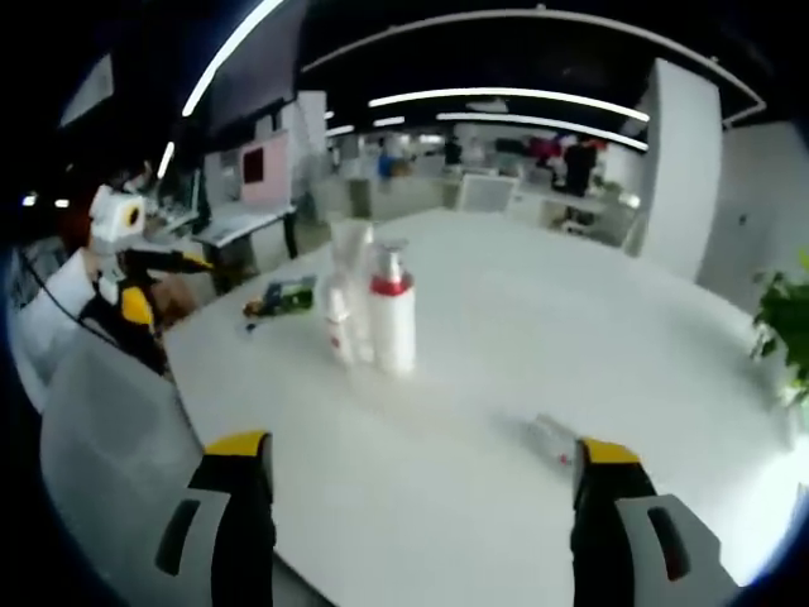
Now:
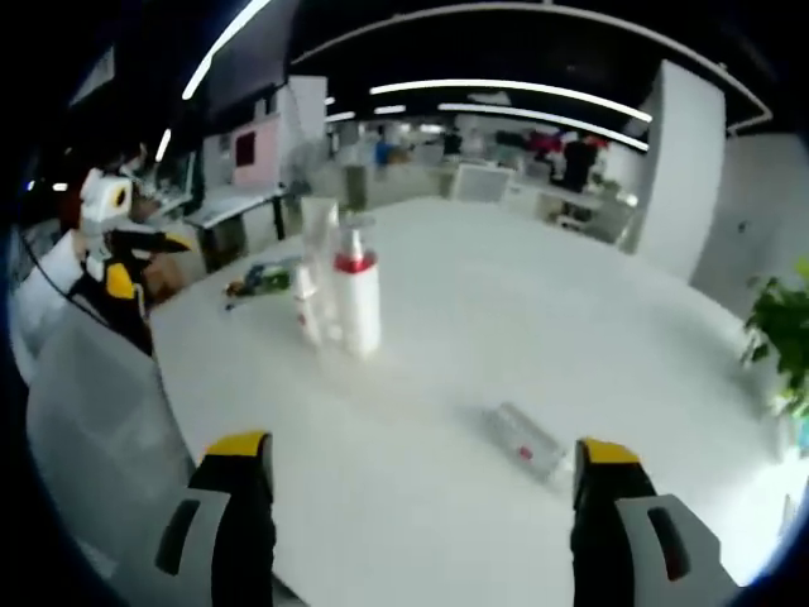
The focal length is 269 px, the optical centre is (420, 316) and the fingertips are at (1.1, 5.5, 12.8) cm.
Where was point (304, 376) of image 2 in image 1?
[333, 394]
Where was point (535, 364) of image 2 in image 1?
[561, 373]
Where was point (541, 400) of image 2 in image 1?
[571, 407]
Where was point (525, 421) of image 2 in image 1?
[561, 430]
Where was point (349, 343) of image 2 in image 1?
[382, 362]
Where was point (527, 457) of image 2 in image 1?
[566, 463]
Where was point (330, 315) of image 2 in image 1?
[362, 335]
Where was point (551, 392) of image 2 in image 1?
[579, 399]
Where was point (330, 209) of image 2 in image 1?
[364, 231]
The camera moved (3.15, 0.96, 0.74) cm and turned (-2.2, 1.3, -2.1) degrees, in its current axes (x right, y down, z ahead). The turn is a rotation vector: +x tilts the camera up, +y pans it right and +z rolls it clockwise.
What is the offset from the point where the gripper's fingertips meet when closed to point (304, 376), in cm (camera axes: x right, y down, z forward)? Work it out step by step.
Same point in image 1: (333, 394)
Lens distortion: too large to triangulate
Depth ≈ 29.4 cm
Right of the camera ≈ -13.9 cm
Down from the camera ≈ 7.1 cm
From the fingertips = (right, down, depth) - fingertips = (-13.9, 7.1, 29.4) - (1.1, 5.5, 12.8) = (-15.0, 1.6, 16.6) cm
Between the fingers? no
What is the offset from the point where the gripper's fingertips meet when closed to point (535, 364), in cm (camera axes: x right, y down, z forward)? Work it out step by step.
Same point in image 1: (561, 373)
Lens distortion: too large to triangulate
Depth ≈ 32.6 cm
Right of the camera ≈ 15.0 cm
Down from the camera ≈ 6.3 cm
From the fingertips = (right, down, depth) - fingertips = (15.0, 6.3, 32.6) - (1.1, 5.5, 12.8) = (13.9, 0.8, 19.8) cm
Between the fingers? no
